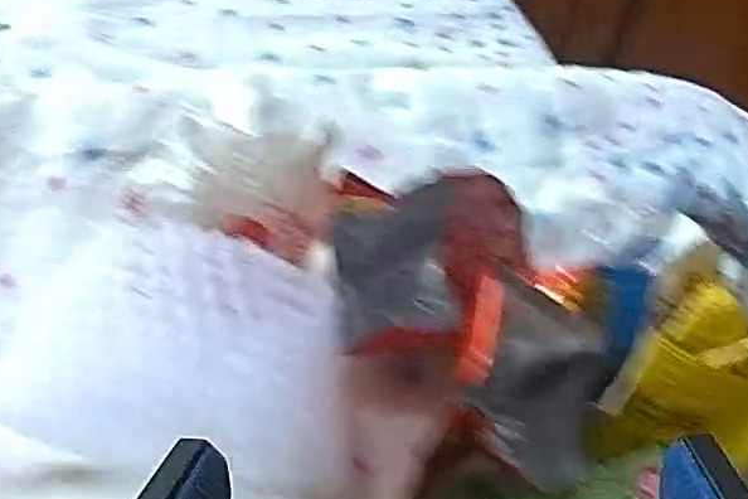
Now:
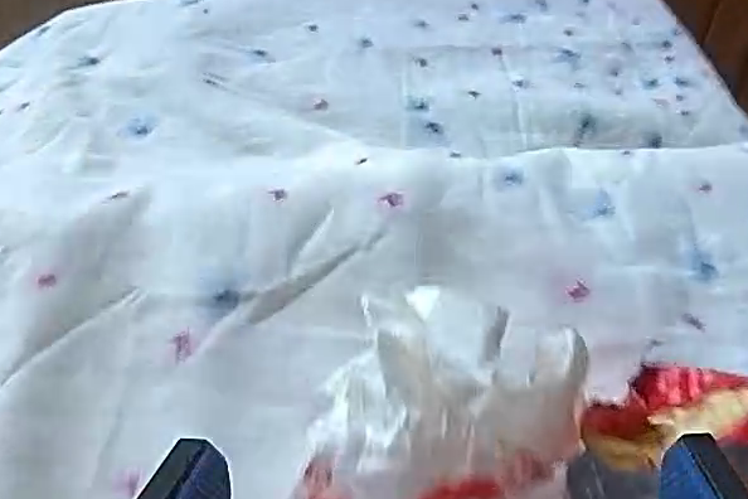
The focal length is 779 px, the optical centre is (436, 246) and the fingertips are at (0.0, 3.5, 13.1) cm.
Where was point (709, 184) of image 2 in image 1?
[495, 88]
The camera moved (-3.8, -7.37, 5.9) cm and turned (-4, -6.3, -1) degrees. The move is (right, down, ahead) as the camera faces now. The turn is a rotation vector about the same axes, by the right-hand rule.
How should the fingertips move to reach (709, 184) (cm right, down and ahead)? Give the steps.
Same point in image 1: (495, 88)
Lens distortion: small
Without the rotation = (495, 88) rotated by (4, 6.3, 1) degrees = (587, 29)
Parallax in y = 29 - 184 = -155 px
Pixels from centre = 29 - 246 = -217 px
Depth = (focal length × move down - pixels from centre × move ahead) / parallax = (779 × (-7.37) - (-217) × 5.9) / (-155) = (-5741.23 - (-1280.3)) / (-155) = -4460.93 / (-155) = 28.8 cm
Right of the camera ≈ 10.6 cm
Down from the camera ≈ -2.4 cm
Offset = (right, down, depth) - fingertips = (10.6, -2.4, 28.8) - (0.0, 3.5, 13.1) = (10.6, -5.9, 15.7) cm
Between the fingers? no
